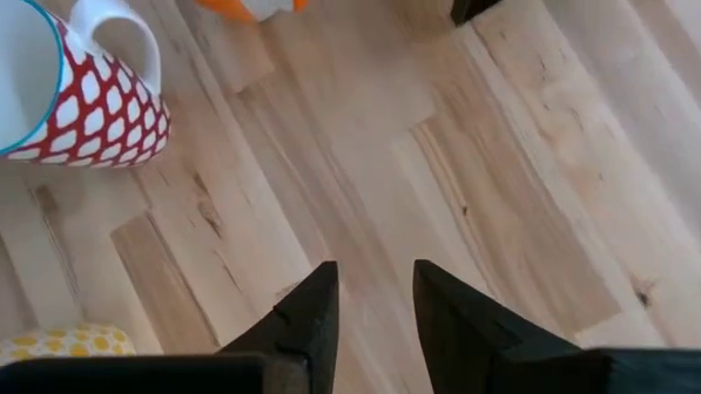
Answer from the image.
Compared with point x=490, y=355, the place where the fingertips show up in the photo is higher.
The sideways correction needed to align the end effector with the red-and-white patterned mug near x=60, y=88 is 14.8 cm to the left.
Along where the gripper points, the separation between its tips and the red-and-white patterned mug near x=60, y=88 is 9.5 cm.
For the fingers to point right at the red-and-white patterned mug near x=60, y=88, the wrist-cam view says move up.
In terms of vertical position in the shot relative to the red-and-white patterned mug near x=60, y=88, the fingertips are further down.
